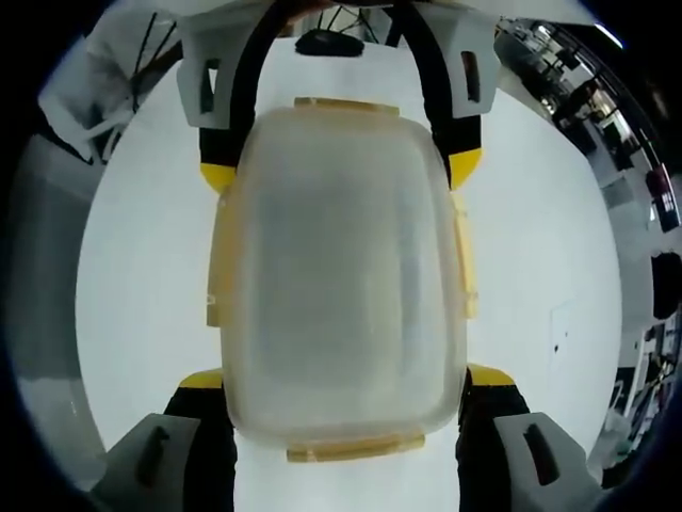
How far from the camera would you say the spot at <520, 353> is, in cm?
17.0 centimetres
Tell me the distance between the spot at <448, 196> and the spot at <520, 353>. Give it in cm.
19.2 centimetres
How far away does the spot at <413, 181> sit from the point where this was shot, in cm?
11.8 centimetres
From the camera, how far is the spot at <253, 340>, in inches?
3.7 inches
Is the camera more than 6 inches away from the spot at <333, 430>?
nope
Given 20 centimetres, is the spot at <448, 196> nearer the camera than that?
yep
